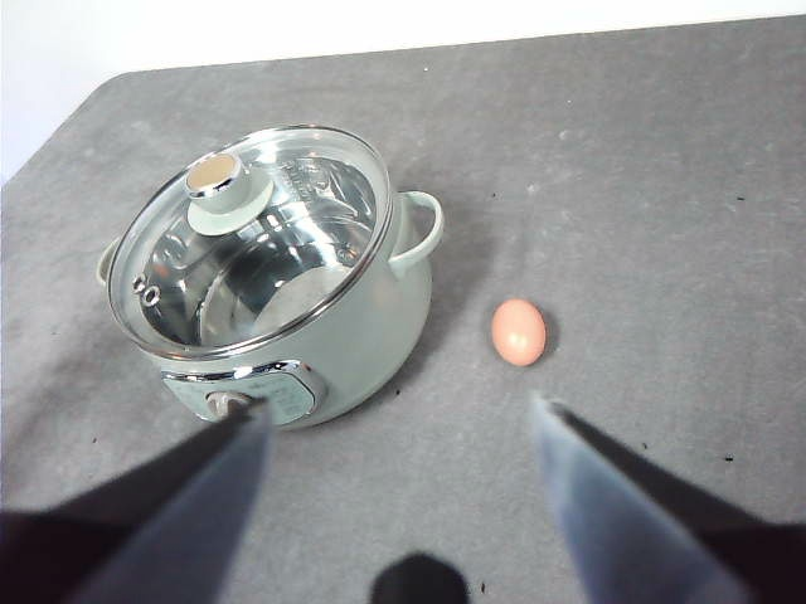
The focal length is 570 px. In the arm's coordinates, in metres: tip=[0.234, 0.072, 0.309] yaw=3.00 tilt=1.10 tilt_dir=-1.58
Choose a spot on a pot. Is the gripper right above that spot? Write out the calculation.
Pot: pixel (372, 320)
Going straight down, the gripper lands: below the picture
Error right in the picture ~ -0.079 m
Error up in the picture ~ 0.192 m
Picture right, in the arm's axes = (cos(yaw), sin(yaw)) = (cos(3.00), sin(3.00)) = (-0.990, 0.141)
Picture up, in the arm's axes = (-sin(yaw), cos(yaw)) = (-0.141, -0.990)
Move = error right * picture right + error up * picture up = -0.079 * (-0.990, 0.141) + 0.192 * (-0.141, -0.990) = (0.051, -0.201) m
Goal = tip + move = (0.234, 0.072) + (0.051, -0.201) = (0.285, -0.129) m
Distance to move = sqrt(0.051**2 + (-0.201)**2) = 0.207 m
Lined up (within 0.02 m)? 0.207 >= 0.02, so no
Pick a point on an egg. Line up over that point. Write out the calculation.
Egg: pixel (520, 330)
Going straight down, the gripper lands: below the picture
Error right in the picture ~ 0.026 m
Error up in the picture ~ 0.204 m
Picture right, in the arm's axes = (cos(yaw), sin(yaw)) = (cos(3.00), sin(3.00)) = (-0.990, 0.141)
Picture up, in the arm's axes = (-sin(yaw), cos(yaw)) = (-0.141, -0.990)
Move = error right * picture right + error up * picture up = 0.026 * (-0.990, 0.141) + 0.204 * (-0.141, -0.990) = (-0.055, -0.198) m
Goal = tip + move = (0.234, 0.072) + (-0.055, -0.198) = (0.179, -0.126) m
Distance to move = sqrt((-0.055)**2 + (-0.198)**2) = 0.205 m
Already lined up (within 0.02 m)? 0.205 >= 0.02, so no
